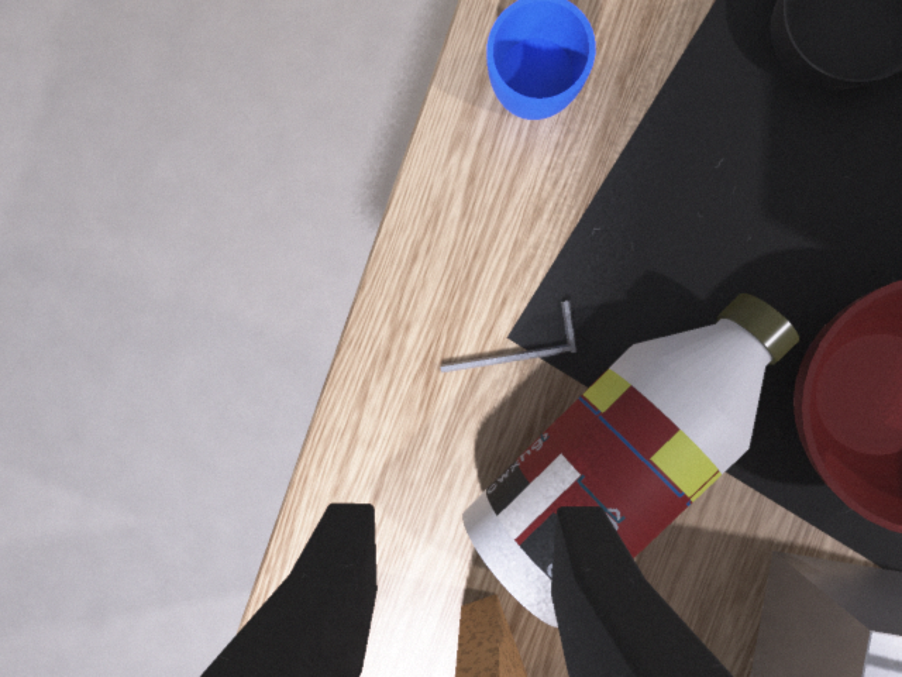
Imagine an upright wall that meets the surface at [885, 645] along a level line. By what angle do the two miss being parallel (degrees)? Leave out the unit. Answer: 90
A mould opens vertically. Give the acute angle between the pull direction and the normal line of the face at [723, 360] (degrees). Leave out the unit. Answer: 36
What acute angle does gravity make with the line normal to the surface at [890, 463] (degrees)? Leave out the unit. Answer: 40
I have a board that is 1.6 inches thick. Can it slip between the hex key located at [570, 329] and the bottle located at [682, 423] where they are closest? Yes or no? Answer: No
